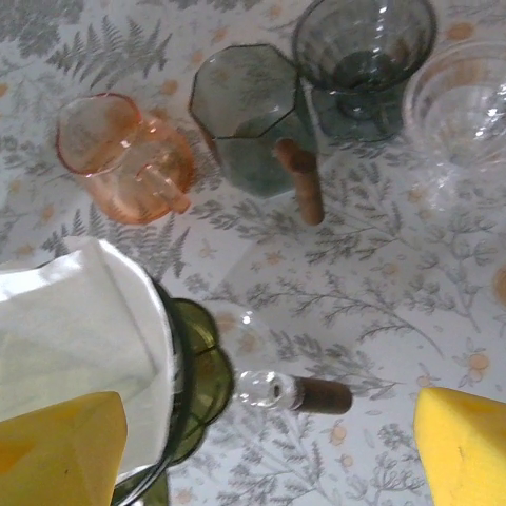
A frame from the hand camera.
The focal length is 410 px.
Input: Relative to the TCP, is the brown wooden handle at (323, 394) off to the right? (Y/N)
Output: Y
Input: How far must you still advance to be level with the brown wooden handle at (323, 394), in cm? Use a full sentence.
Output: The along-axis distance from the fingertips to the brown wooden handle at (323, 394) works out to 12.3 centimetres.
